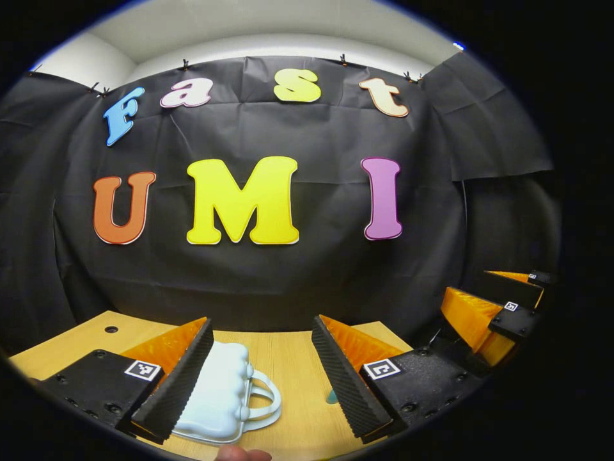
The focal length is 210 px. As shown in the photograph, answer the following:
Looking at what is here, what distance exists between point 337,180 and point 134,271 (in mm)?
757

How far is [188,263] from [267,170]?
0.400 meters

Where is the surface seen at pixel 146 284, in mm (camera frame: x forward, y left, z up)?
(489, 517, -208)

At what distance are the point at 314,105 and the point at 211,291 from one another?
2.622 ft

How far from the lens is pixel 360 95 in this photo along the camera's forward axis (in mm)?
653

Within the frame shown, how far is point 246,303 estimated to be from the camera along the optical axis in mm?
558

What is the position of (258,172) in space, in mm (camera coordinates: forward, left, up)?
(565, 140, 196)

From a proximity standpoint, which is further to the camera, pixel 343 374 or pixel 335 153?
pixel 335 153

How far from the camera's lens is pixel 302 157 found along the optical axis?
59.4cm

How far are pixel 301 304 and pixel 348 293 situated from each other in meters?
0.156

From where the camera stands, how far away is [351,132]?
0.633 m

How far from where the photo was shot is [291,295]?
58.4 cm

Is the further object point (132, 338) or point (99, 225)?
point (99, 225)

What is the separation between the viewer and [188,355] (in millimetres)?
71

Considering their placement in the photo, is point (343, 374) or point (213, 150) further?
point (213, 150)

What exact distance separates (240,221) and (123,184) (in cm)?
48.3

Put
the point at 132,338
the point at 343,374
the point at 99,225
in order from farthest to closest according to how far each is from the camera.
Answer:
the point at 99,225
the point at 132,338
the point at 343,374

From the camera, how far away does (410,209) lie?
65.3 cm

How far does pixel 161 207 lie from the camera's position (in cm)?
50.9

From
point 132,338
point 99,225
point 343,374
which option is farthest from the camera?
point 99,225

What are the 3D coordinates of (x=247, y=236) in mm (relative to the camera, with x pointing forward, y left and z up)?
(557, 169, -20)

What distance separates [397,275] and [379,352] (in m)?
0.647

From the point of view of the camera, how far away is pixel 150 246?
498 mm
